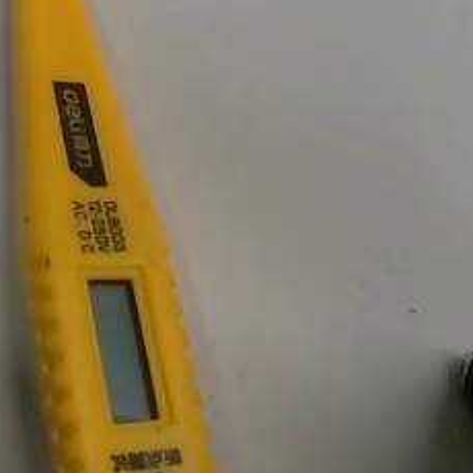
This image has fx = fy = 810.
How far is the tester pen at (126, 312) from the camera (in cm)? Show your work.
Physical size ≈ 1.7 cm
Edge pixels: (36, 331), (177, 303)
Size in the image = √((177 - 36)² + (331 - 303)²) = 144 px
Depth = focal length · physical size / size in the image = 810 · 1.7 / 144 = 9.6 cm
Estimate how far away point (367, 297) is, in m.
0.10
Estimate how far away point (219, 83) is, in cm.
10.6
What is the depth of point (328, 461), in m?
0.10
